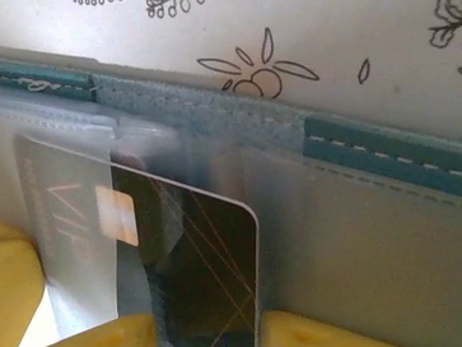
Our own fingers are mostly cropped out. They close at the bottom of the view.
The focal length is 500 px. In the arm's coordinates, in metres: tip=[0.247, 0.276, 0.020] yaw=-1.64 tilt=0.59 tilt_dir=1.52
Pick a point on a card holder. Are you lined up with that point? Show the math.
Card holder: at (457, 253)
Spot straight below the gripper: (208, 334)
Error right in the image: about 0.037 m
Error up in the image: about 0.030 m
Image right, in the arm's axes = (cos(yaw), sin(yaw)) = (cos(-1.64), sin(-1.64)) = (-0.069, -0.998)
Image up, in the arm's axes = (-sin(yaw), cos(yaw)) = (0.998, -0.069)
Move = error right * image right + error up * image up = 0.037 * (-0.069, -0.998) + 0.030 * (0.998, -0.069) = (0.027, -0.039) m
Goal = tip + move = (0.247, 0.276) + (0.027, -0.039) = (0.274, 0.237) m
Length of the move = sqrt(0.027^2 + (-0.039)^2) = 0.047 m
Lined up (within 0.02 m)? 0.047 >= 0.02, so no
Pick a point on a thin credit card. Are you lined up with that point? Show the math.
Thin credit card: at (131, 241)
Spot straight below the gripper: (208, 334)
Error right in the image: about -0.015 m
Error up in the image: about 0.016 m
Image right, in the arm's axes = (cos(yaw), sin(yaw)) = (cos(-1.64), sin(-1.64)) = (-0.069, -0.998)
Image up, in the arm's axes = (-sin(yaw), cos(yaw)) = (0.998, -0.069)
Move = error right * image right + error up * image up = -0.015 * (-0.069, -0.998) + 0.016 * (0.998, -0.069) = (0.017, 0.014) m
Goal = tip + move = (0.247, 0.276) + (0.017, 0.014) = (0.264, 0.290) m
Length of the move = sqrt(0.017^2 + 0.014^2) = 0.022 m
Lined up (within 0.02 m)? 0.022 >= 0.02, so no
